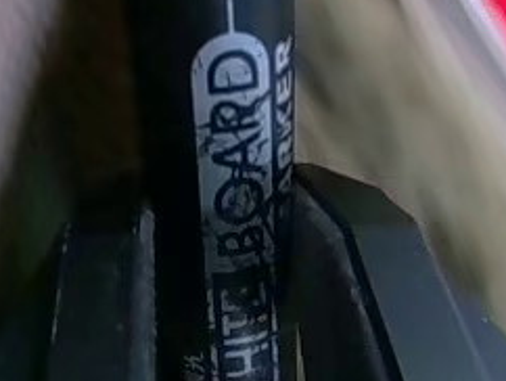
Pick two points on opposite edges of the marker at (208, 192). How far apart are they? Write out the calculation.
True span ~ 1.6 cm
Edges: (147, 194), (292, 191)
Span in the image = sqrt((292 - 147)**2 + (194 - 191)**2) = 145 px
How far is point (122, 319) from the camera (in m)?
0.068
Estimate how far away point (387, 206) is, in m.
0.085
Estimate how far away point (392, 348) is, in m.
0.064
